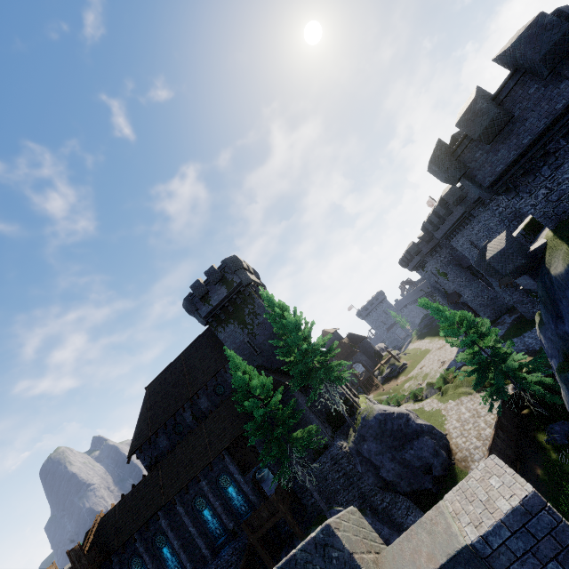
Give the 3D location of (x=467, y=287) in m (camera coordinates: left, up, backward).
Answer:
(-29.54, -0.50, -46.00)

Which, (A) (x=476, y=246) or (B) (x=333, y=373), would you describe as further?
(A) (x=476, y=246)

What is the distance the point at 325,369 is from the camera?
2131cm

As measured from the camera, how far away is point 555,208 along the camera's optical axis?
13398 millimetres

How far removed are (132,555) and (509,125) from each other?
4111 cm

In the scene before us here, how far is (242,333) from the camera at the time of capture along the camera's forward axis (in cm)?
2975

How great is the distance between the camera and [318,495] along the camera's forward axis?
801 inches

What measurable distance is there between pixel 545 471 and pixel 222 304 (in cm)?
2705

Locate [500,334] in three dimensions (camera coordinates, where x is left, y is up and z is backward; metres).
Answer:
(-28.68, -6.68, -37.84)

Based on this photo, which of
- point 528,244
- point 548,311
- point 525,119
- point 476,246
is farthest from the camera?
point 476,246

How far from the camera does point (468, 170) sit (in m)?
14.8

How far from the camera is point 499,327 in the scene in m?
40.2

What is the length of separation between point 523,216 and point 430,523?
34.1 meters

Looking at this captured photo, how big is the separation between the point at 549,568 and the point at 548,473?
19.4 m

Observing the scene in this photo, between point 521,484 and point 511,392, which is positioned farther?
point 511,392

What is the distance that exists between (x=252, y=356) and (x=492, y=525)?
1056 inches

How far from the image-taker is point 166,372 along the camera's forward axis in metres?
33.8

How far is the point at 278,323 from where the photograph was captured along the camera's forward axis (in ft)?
73.3

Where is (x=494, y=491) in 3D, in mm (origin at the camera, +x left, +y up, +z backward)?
(-2675, -2630, -3619)

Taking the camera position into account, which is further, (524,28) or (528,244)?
(528,244)

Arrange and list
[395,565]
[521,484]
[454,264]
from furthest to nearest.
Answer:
[454,264], [395,565], [521,484]

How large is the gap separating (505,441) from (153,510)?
28.6m

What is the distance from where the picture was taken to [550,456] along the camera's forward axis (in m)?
16.9
